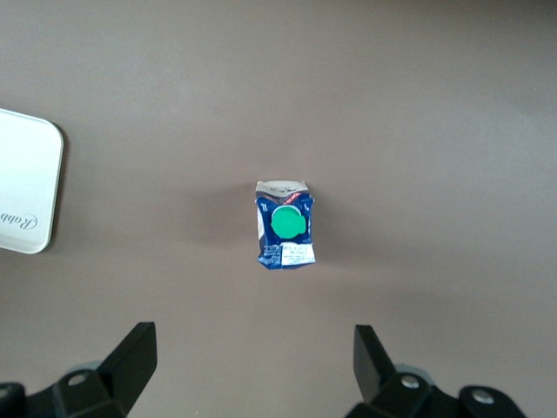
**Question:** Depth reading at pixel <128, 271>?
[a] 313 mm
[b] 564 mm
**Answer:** b

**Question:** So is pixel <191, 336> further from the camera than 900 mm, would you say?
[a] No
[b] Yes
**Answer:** a

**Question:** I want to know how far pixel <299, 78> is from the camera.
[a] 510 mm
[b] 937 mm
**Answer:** a

